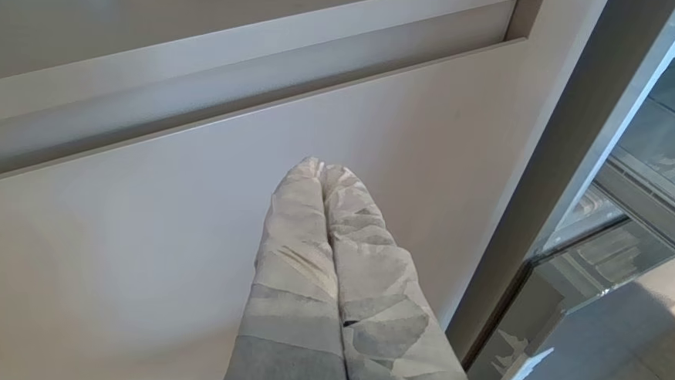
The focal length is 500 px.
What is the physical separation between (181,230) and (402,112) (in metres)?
0.160

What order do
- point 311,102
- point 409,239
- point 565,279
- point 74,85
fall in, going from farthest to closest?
1. point 565,279
2. point 409,239
3. point 311,102
4. point 74,85

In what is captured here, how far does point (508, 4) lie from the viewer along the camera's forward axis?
1.102ft

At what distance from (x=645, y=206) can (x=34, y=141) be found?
1.763ft

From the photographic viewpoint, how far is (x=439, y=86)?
34.1 centimetres

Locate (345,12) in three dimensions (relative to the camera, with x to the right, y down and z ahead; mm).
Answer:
(3, -89, 261)

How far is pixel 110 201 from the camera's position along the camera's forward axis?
0.866ft

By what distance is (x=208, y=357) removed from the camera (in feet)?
1.410

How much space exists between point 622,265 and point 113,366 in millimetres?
539

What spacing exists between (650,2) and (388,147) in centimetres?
21.4

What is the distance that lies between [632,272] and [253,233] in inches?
18.11

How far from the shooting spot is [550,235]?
570 mm

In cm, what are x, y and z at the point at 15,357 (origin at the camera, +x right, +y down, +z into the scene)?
(-21.0, 10.9, 30.5)

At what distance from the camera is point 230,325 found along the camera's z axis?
16.22 inches

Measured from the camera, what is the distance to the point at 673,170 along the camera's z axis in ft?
2.093

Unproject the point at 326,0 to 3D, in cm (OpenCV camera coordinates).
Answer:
(-0.6, -9.5, 25.9)

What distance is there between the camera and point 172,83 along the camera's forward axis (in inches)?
9.64

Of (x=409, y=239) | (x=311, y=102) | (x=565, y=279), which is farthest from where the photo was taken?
(x=565, y=279)

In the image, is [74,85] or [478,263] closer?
[74,85]

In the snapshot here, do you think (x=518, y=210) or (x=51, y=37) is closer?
(x=51, y=37)

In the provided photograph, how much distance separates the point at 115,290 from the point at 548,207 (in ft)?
1.362

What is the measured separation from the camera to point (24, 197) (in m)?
0.235

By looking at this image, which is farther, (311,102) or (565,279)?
(565,279)
